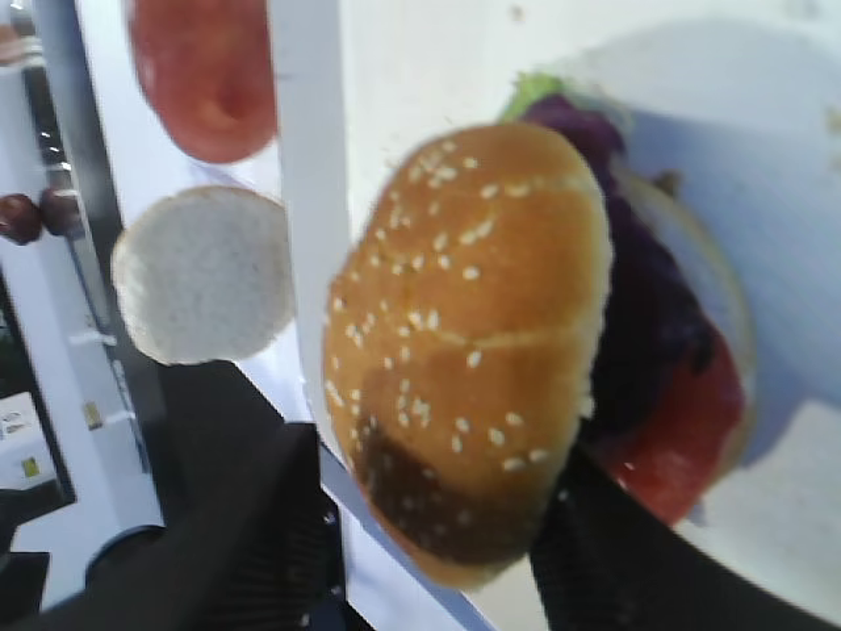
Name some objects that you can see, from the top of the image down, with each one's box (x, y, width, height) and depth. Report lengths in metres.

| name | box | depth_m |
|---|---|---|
| red tomato | [130, 0, 147, 163] | 0.239 |
| white plate | [275, 0, 566, 622] | 0.125 |
| purple lettuce | [519, 92, 195, 347] | 0.114 |
| dark red grape | [0, 193, 42, 52] | 1.002 |
| red tomato | [595, 335, 150, 190] | 0.131 |

